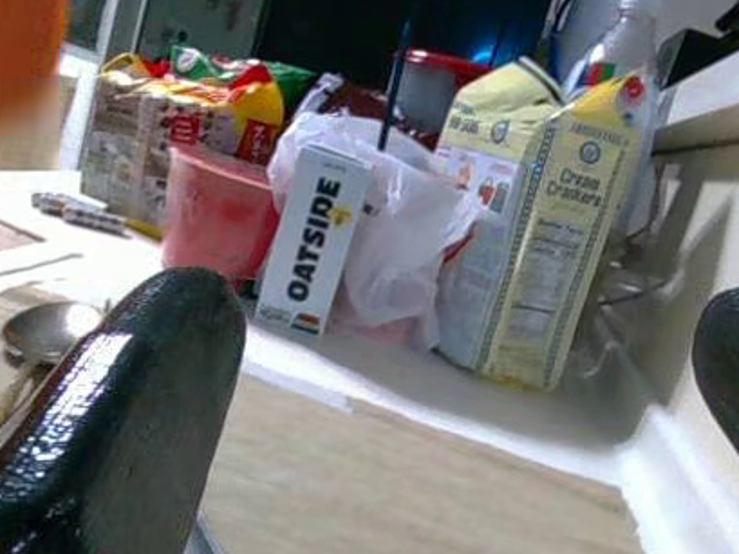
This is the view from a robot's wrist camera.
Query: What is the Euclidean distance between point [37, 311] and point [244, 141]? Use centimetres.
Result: Around 26.6 cm, point to point.
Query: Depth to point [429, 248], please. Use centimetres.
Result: Close to 44.6 cm.
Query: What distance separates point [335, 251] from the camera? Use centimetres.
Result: The camera is 44.9 cm from point [335, 251].
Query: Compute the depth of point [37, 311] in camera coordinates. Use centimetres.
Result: Roughly 35.8 cm.
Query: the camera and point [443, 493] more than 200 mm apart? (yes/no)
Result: Yes.
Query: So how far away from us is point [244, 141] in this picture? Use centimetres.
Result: The camera is 58.5 cm from point [244, 141].
